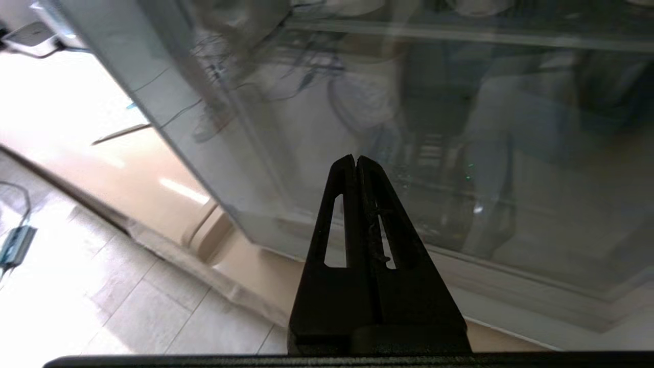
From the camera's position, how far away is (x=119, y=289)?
1.27m

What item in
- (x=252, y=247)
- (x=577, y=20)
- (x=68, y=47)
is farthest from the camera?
(x=68, y=47)

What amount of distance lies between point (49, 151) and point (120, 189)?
9.42 inches

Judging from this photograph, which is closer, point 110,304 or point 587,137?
point 587,137

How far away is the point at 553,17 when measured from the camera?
22.5cm

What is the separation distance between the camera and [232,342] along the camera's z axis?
1.07m

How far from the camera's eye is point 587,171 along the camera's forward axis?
281mm

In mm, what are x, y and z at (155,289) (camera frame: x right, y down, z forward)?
(-651, 386, 1234)

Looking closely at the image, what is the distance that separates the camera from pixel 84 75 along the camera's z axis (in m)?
0.78

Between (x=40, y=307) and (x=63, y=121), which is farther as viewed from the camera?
(x=40, y=307)

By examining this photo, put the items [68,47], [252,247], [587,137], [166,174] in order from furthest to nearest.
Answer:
[68,47] → [166,174] → [252,247] → [587,137]

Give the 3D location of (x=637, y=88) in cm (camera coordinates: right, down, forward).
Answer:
(22.3, -7.1, 23.8)

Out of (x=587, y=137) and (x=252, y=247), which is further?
(x=252, y=247)

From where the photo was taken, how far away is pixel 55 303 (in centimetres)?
131.3

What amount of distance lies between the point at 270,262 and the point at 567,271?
0.930 ft

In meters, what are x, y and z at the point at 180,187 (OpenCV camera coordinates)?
(-0.215, 0.002, 0.479)

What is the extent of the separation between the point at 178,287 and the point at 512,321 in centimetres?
120.0

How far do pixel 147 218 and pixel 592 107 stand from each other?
0.51 meters

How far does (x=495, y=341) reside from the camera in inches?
11.33

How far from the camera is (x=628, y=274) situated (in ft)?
0.79

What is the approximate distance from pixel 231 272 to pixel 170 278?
1014 millimetres

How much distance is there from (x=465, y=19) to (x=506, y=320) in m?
0.25

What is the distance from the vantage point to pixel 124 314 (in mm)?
1211
